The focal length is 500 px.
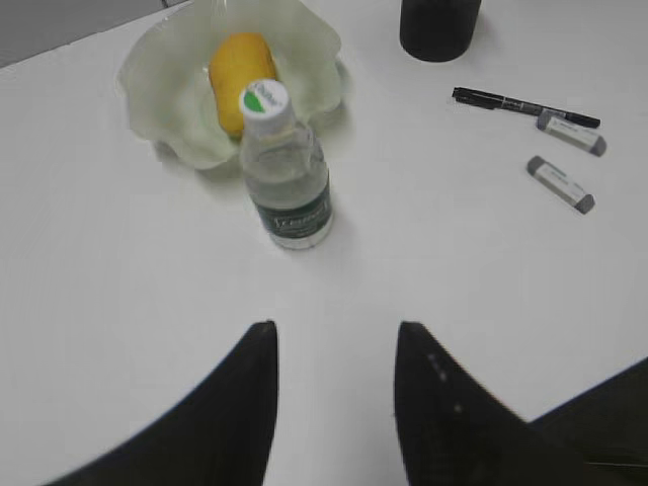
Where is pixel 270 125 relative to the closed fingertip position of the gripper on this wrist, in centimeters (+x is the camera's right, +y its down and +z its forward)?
(-3.4, -9.1, 17.7)

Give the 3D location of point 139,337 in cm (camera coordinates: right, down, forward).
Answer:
(-15.1, 9.2, 40.9)

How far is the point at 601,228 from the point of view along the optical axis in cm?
42.7

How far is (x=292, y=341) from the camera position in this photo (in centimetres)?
39.9

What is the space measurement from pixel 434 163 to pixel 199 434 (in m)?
0.42

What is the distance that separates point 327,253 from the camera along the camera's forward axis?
434 mm

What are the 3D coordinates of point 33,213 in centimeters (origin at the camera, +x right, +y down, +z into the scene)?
(-27.3, -1.1, 47.3)

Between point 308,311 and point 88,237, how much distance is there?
0.21 meters

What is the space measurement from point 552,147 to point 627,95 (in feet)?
0.33

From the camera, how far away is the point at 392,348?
39.1 cm

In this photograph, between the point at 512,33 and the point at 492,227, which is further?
the point at 512,33

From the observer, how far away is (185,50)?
1.702 feet

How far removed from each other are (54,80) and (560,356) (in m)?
0.57

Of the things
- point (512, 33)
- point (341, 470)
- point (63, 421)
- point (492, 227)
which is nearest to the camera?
point (341, 470)

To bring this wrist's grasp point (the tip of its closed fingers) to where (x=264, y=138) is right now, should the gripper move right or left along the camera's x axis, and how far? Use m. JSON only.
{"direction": "left", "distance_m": 0.040}

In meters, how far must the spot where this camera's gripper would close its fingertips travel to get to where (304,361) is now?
0.28

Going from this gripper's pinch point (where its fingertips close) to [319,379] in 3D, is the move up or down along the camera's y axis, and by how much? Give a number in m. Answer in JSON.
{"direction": "down", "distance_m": 0.087}

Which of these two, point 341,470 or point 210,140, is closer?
point 341,470

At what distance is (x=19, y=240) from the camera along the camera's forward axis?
46.0cm

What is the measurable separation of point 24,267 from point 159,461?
45.3cm

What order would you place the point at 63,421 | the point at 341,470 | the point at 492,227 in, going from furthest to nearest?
the point at 492,227 → the point at 63,421 → the point at 341,470

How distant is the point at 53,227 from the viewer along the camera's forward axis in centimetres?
46.5

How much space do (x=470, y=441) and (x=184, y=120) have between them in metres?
0.48

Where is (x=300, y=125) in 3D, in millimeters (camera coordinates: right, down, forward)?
(-16, -66, 327)

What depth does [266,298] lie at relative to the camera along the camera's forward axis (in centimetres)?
41.8

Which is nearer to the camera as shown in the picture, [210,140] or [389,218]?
[389,218]

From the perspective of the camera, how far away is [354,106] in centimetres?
50.7
